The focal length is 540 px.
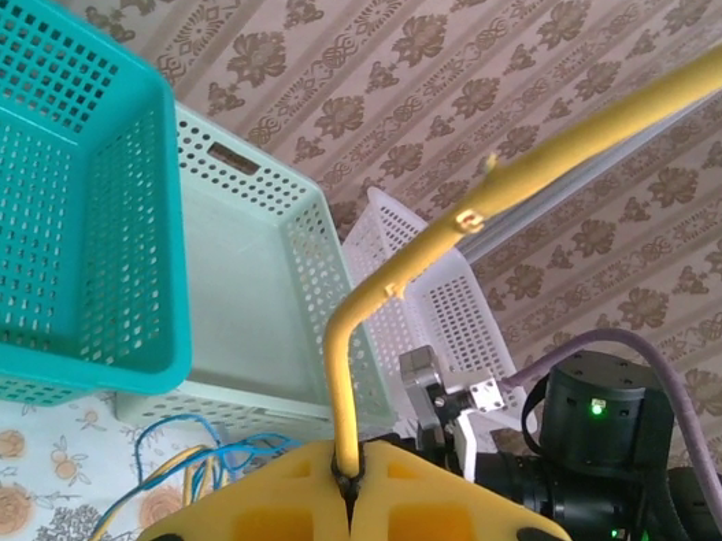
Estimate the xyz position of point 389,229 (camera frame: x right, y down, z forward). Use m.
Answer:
(0.044, -0.064, 0.842)

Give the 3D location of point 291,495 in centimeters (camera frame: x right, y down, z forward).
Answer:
(-1.0, 3.1, 7.2)

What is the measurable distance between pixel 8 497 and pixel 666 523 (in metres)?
0.385

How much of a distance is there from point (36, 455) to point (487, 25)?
634mm

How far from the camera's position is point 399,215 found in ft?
2.744

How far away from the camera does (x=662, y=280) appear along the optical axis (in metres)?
0.813

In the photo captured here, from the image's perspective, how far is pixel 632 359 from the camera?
0.789 meters

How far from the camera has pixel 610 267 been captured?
86.6cm

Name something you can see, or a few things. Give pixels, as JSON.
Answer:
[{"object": "yellow cable", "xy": [514, 174]}]

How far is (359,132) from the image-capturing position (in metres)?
0.722

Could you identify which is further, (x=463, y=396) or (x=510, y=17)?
(x=510, y=17)

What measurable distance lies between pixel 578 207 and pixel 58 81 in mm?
792

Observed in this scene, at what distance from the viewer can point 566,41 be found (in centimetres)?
71.2

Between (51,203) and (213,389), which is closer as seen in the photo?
(213,389)

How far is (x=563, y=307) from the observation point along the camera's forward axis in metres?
0.895

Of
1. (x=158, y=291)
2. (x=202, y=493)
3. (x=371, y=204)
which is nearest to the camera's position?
(x=158, y=291)

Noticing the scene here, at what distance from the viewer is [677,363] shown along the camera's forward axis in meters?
0.773

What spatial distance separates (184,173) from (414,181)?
372 mm
